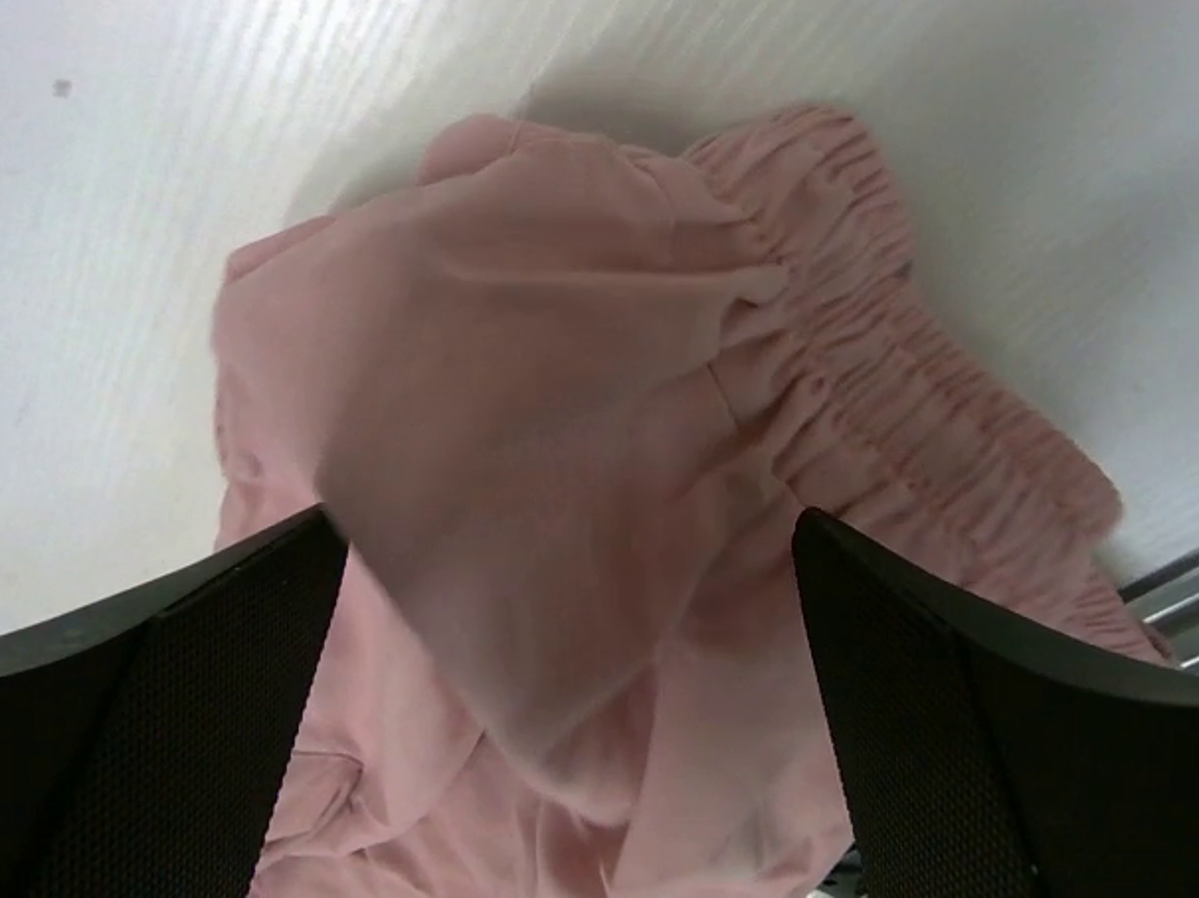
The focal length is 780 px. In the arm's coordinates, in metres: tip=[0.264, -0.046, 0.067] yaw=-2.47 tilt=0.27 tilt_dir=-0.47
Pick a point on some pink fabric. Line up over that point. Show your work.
Pink fabric: at (566, 374)
Where the gripper would land: (567, 521)
Offset right in the picture ≈ 0.000 m
Offset up in the picture ≈ 0.028 m
Picture right, in the arm's axes = (cos(yaw), sin(yaw)) = (cos(-2.47), sin(-2.47)) = (-0.783, -0.622)
Picture up, in the arm's axes = (-sin(yaw), cos(yaw)) = (0.622, -0.783)
Move = offset right × picture right + offset up × picture up = 0.000 × (-0.783, -0.622) + 0.028 × (0.622, -0.783) = (0.017, -0.022) m
Goal = tip + move = (0.264, -0.046) + (0.017, -0.022) = (0.281, -0.068) m
Length of the move = √(0.017² + (-0.022)²) = 0.028 m
Lined up before the move (within 0.02 m)? 0.028 ≥ 0.02, so no
